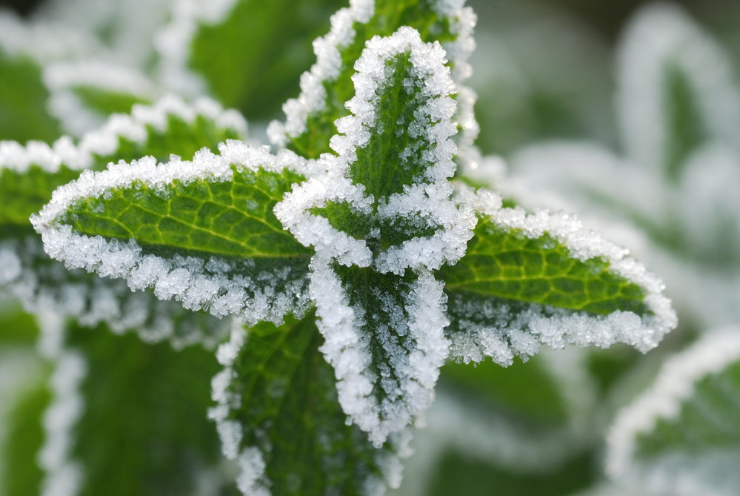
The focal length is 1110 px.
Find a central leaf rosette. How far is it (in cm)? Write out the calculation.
Pixel: (387, 233)
Edges: (375, 440), (401, 28)
Span in the image = √((401 − 375)² + (440 − 28)²) = 413 px
Real span ≈ 3.0 cm
Distance = focal length × real span ÷ span in the image = 1110 × 3.0 ÷ 413 = 8.1 cm
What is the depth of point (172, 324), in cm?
9.6
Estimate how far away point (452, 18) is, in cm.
8.8
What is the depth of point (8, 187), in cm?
9.2
